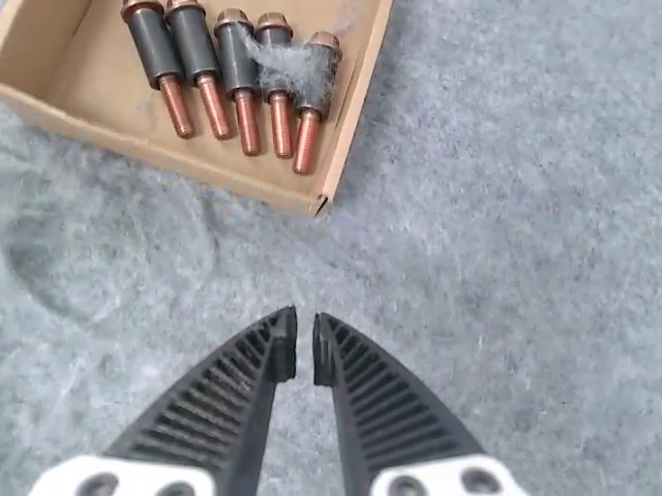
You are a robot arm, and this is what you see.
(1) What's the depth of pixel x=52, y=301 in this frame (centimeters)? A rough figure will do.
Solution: approx. 21 cm
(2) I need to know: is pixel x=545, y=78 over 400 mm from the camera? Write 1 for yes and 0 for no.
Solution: 0
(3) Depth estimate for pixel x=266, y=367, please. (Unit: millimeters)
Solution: approx. 107 mm
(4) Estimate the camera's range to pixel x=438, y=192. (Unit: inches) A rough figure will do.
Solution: approx. 10 in
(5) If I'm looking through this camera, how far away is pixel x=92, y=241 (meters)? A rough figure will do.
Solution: approx. 0.22 m
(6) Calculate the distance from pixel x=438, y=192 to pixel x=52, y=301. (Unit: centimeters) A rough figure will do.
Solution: approx. 20 cm
